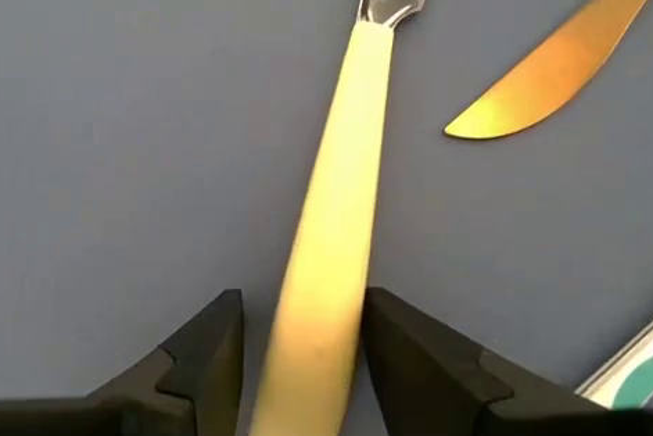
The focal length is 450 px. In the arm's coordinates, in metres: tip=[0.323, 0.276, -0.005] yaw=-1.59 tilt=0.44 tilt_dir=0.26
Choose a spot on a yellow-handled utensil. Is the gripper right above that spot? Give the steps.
Yellow-handled utensil: at (326, 268)
Where the gripper would land: (312, 315)
Offset right in the picture ≈ 0.003 m
Offset up in the picture ≈ 0.011 m
Picture right, in the arm's axes = (cos(yaw), sin(yaw)) = (cos(-1.59), sin(-1.59)) = (-0.019, -1.000)
Picture up, in the arm's axes = (-sin(yaw), cos(yaw)) = (1.000, -0.019)
Move = offset right × picture right + offset up × picture up = 0.003 × (-0.019, -1.000) + 0.011 × (1.000, -0.019) = (0.011, -0.003) m
Target = tip + move = (0.323, 0.276) + (0.011, -0.003) = (0.334, 0.273) m
Distance to move = √(0.011² + (-0.003)²) = 0.011 m
Lined up (within 0.02 m)? 0.011 < 0.02, so yes
